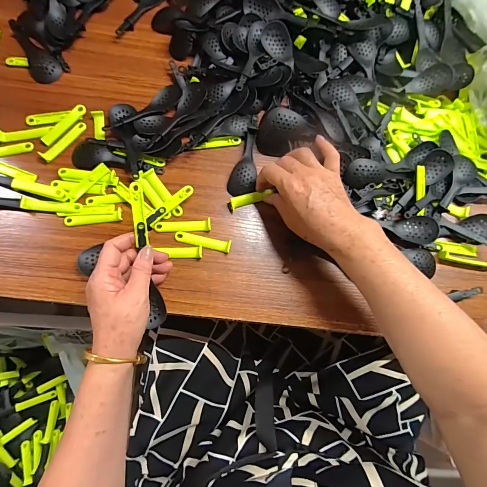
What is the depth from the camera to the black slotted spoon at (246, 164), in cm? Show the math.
Edge pixels: (248, 127), (241, 195)
Physical size parallel to the image plane ≈ 9.7 cm
Size in pixels = √((248 - 241)² + (195 - 127)²) = 68 px
Focal length ≈ 320 px
Distance from the camera = focal length · physical size / size in pixels = 320 · 9.7 / 68 = 45.6 cm
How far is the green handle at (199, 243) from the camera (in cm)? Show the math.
Edge pixels: (174, 237), (230, 247)
Physical size parallel to the image plane ≈ 7.7 cm
Size in pixels = √((230 - 174)² + (247 - 237)²) = 57 px
Distance from the camera = focal length · physical size / size in pixels = 320 · 7.7 / 57 = 43.2 cm
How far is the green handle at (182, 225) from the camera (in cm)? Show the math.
Edge pixels: (153, 229), (211, 224)
Physical size parallel to the image plane ≈ 7.8 cm
Size in pixels = √((211 - 153)² + (229 - 224)²) = 58 px
Distance from the camera = focal length · physical size / size in pixels = 320 · 7.8 / 58 = 43.0 cm
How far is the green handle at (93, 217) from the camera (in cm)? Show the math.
Edge pixels: (63, 223), (122, 214)
Physical size parallel to the image plane ≈ 8.0 cm
Size in pixels = √((122 - 63)² + (223 - 214)²) = 60 px
Distance from the camera = focal length · physical size / size in pixels = 320 · 8.0 / 60 = 42.7 cm
